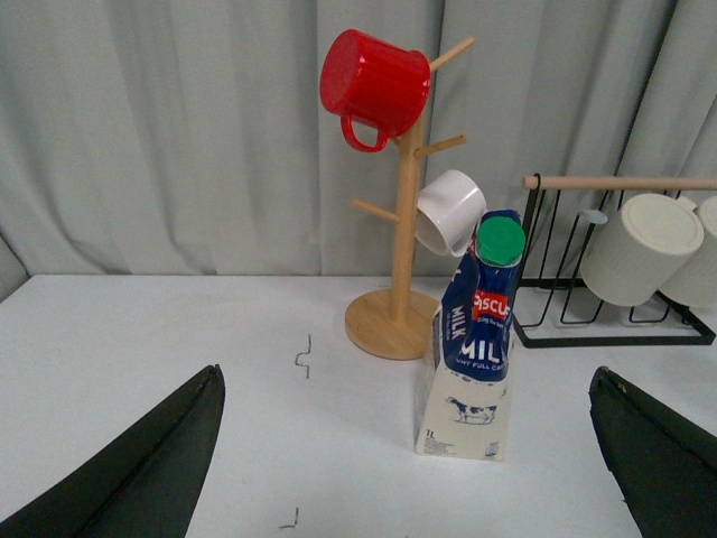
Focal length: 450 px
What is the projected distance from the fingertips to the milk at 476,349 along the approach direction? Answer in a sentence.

In the gripper's forward direction, the gap from the tips to the milk at 476,349 measures 0.15 metres.

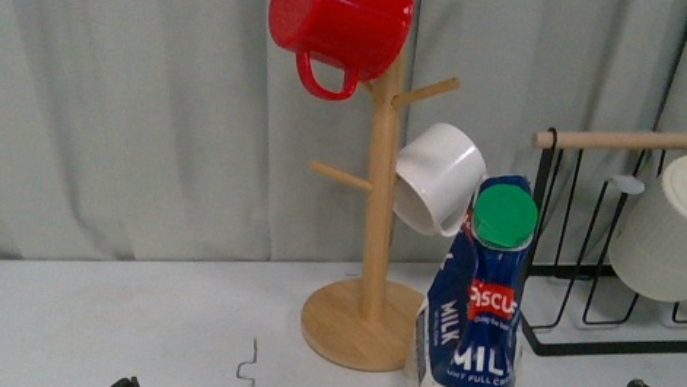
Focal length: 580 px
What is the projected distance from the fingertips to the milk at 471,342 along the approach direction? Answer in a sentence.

In the gripper's forward direction, the gap from the tips to the milk at 471,342 measures 0.15 metres.

